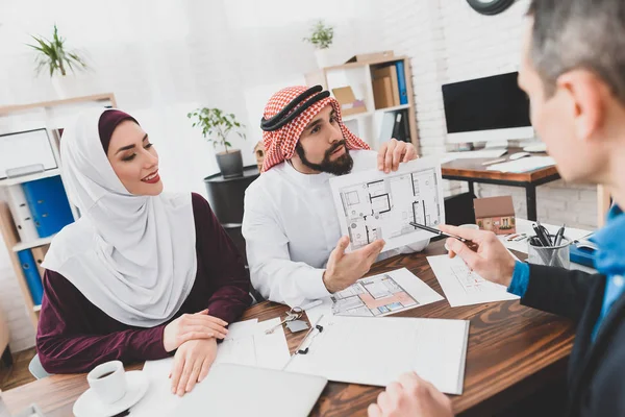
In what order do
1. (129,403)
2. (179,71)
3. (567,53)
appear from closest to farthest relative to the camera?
(567,53) → (129,403) → (179,71)

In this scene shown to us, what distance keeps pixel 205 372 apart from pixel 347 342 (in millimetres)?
344

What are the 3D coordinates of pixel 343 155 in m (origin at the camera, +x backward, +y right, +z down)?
(-1.67, 0.13, -0.22)

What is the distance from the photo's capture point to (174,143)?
10.6ft

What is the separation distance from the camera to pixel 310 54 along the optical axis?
361 centimetres

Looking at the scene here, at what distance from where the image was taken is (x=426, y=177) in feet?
4.31

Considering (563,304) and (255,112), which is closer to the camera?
(563,304)

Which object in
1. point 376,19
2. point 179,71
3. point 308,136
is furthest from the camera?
point 376,19

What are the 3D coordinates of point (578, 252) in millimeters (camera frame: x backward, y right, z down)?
(-1135, 770, 128)

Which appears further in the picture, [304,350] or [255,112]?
[255,112]

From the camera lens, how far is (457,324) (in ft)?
3.04

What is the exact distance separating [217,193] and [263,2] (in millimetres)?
1718

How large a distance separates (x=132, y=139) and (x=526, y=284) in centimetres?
133

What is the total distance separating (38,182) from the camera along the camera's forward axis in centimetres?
252

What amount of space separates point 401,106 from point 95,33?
258 cm

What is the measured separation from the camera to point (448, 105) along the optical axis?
314 centimetres

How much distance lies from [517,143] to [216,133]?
8.02 ft

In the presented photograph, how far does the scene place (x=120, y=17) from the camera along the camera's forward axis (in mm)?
3002

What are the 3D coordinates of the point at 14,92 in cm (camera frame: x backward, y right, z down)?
(-280, -214, -83)

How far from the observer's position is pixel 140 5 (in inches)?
120

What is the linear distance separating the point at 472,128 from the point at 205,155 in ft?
7.14

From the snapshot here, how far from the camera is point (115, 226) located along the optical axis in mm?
1394

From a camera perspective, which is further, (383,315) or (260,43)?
(260,43)
